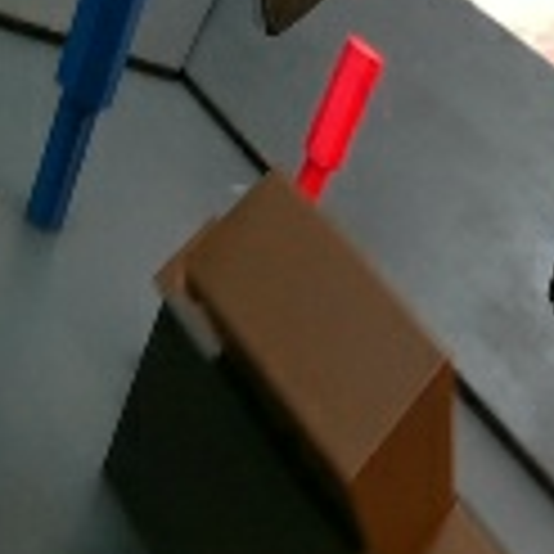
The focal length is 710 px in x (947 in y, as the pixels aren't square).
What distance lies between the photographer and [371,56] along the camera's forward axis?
1.259 ft

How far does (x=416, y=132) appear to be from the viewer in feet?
1.581

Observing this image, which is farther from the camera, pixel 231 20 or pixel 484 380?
pixel 231 20

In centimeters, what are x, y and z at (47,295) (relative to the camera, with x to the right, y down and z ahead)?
(-8.4, 0.5, 27.5)

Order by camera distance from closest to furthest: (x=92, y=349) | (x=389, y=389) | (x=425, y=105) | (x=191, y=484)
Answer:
(x=389, y=389) < (x=191, y=484) < (x=92, y=349) < (x=425, y=105)

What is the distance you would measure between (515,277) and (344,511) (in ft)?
0.953

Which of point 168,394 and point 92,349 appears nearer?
point 168,394

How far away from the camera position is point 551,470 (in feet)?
1.192

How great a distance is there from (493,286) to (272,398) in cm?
28.8

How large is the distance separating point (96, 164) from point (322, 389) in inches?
9.99

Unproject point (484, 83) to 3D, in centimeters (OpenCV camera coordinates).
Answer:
(14.8, -10.4, 48.9)

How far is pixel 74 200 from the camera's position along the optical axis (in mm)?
337

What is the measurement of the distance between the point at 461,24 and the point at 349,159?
125 millimetres

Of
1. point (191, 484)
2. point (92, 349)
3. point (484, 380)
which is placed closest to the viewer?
point (191, 484)

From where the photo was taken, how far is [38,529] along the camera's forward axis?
198 mm

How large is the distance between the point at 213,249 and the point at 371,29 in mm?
395

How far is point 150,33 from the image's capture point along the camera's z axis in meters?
0.520

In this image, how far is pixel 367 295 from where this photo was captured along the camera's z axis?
0.515 feet

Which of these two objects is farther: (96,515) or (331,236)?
(96,515)

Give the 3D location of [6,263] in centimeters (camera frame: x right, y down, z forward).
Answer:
(-9.9, -0.4, 27.7)

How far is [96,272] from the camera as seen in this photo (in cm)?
30.2

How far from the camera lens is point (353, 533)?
167 mm

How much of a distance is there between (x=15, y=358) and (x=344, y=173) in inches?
11.03
